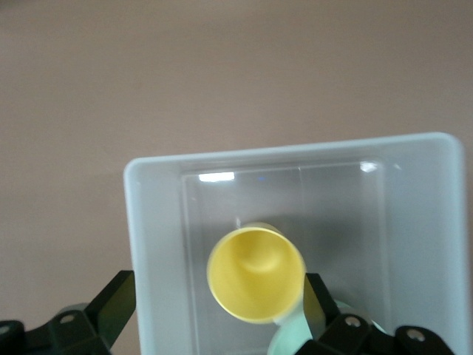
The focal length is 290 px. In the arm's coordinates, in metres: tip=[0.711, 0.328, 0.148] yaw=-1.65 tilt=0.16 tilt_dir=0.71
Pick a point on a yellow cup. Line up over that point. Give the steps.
Yellow cup: pixel (255, 266)
Where the gripper would land: (244, 242)
Error right in the image ~ 0.011 m
Error up in the image ~ -0.026 m
Image right, in the arm's axes = (cos(yaw), sin(yaw)) = (cos(-1.65), sin(-1.65)) = (-0.079, -0.997)
Image up, in the arm's axes = (-sin(yaw), cos(yaw)) = (0.997, -0.079)
Move = error right * image right + error up * image up = 0.011 * (-0.079, -0.997) + (-0.026) * (0.997, -0.079) = (-0.027, -0.009) m
Target = tip + move = (0.711, 0.328) + (-0.027, -0.009) = (0.684, 0.319) m
Distance to move = sqrt((-0.027)**2 + (-0.009)**2) = 0.028 m
Lined up already (within 0.02 m)? 0.028 >= 0.02, so no
